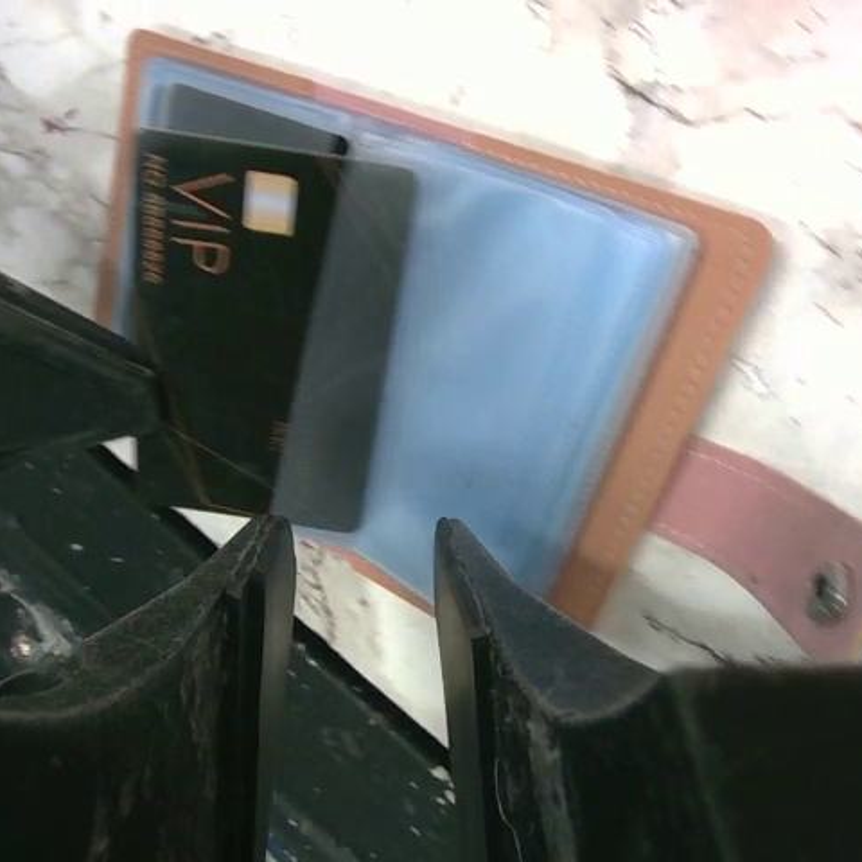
Which way to the brown strap at 810,561 from the tool tip, left or right?
(a) left
(b) right
-> (b) right
Distance from the end of the fingers to the card holder at 672,252, please.
(a) 36 millimetres
(b) 78 millimetres
(c) 53 millimetres
-> (b) 78 millimetres
